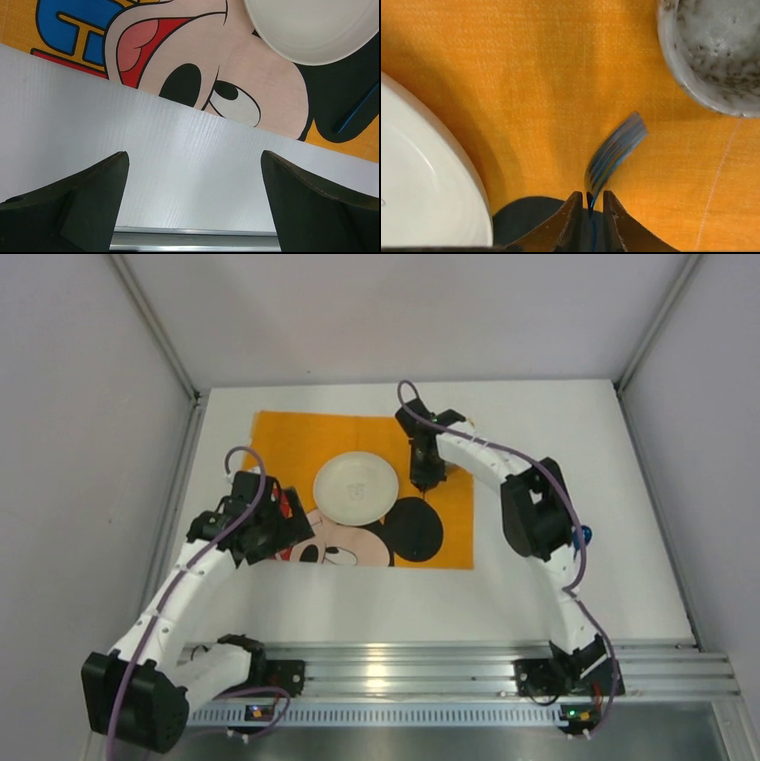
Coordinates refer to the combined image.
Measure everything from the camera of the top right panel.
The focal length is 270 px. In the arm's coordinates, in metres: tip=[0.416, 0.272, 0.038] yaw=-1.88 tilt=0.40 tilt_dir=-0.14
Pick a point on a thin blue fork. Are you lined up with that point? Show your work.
Thin blue fork: at (615, 152)
Going straight down, the gripper lands at: (593, 186)
Offset right in the image ≈ 0.012 m
Offset up in the image ≈ 0.023 m
Image right, in the arm's axes = (cos(yaw), sin(yaw)) = (cos(-1.88), sin(-1.88)) = (-0.304, -0.953)
Image up, in the arm's axes = (-sin(yaw), cos(yaw)) = (0.953, -0.304)
Move = offset right × image right + offset up × image up = 0.012 × (-0.304, -0.953) + 0.023 × (0.953, -0.304) = (0.018, -0.018) m
New position = tip + move = (0.416, 0.272) + (0.018, -0.018) = (0.434, 0.254) m
Length of the move = √(0.018² + (-0.018)²) = 0.025 m
Lined up (within 0.02 m)? 0.025 ≥ 0.02, so no
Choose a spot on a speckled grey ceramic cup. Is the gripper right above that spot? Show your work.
Speckled grey ceramic cup: at (744, 45)
Going straight down, the gripper lands at: (593, 186)
Offset right in the image ≈ 0.065 m
Offset up in the image ≈ 0.078 m
Image right, in the arm's axes = (cos(yaw), sin(yaw)) = (cos(-1.88), sin(-1.88)) = (-0.304, -0.953)
Image up, in the arm's axes = (-sin(yaw), cos(yaw)) = (0.953, -0.304)
Move = offset right × image right + offset up × image up = 0.065 × (-0.304, -0.953) + 0.078 × (0.953, -0.304) = (0.055, -0.086) m
New position = tip + move = (0.416, 0.272) + (0.055, -0.086) = (0.471, 0.186) m
Length of the move = √(0.055² + (-0.086)²) = 0.102 m
Lined up (within 0.02 m)? 0.102 ≥ 0.02, so no
